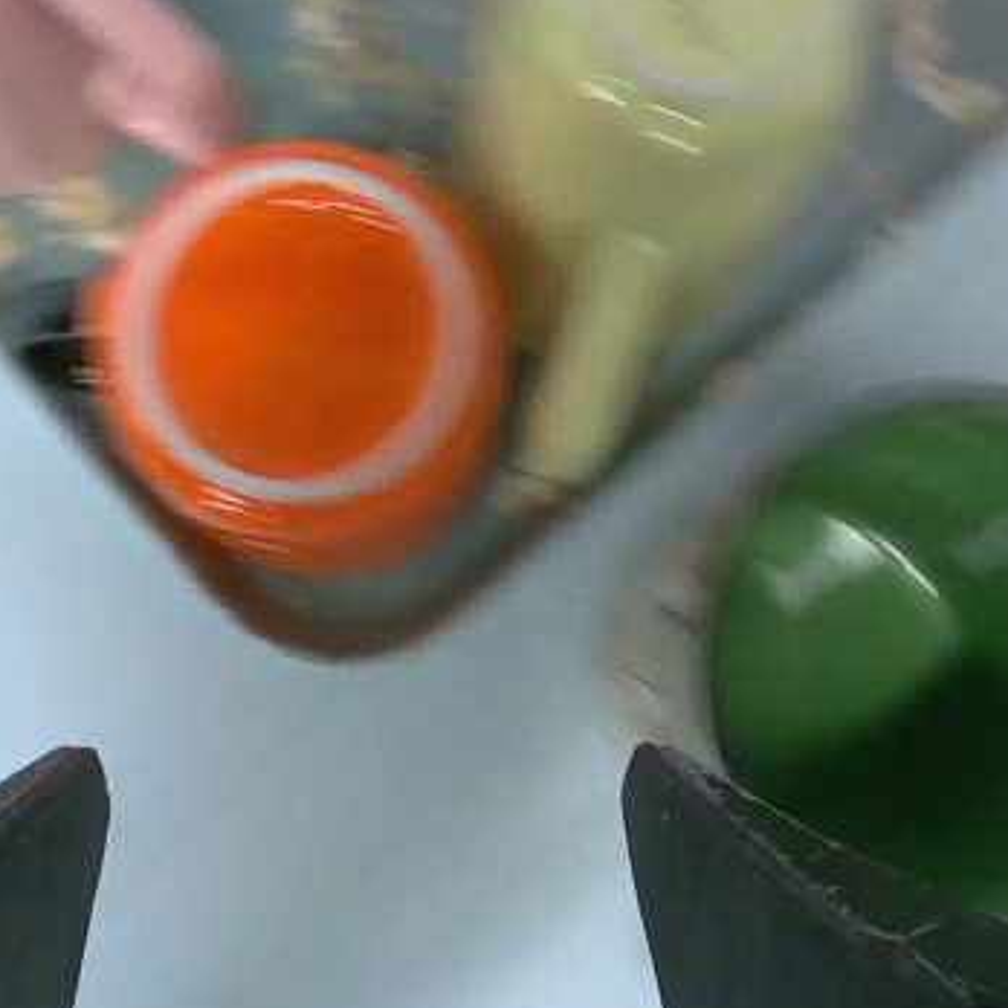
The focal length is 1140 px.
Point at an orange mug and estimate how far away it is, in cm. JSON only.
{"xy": [296, 317], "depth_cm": 23.1}
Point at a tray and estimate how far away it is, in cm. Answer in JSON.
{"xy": [343, 33], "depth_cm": 31.6}
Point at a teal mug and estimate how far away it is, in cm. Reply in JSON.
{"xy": [954, 641], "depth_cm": 25.2}
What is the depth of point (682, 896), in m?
0.127
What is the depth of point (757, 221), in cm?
24.2
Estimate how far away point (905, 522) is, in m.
0.245
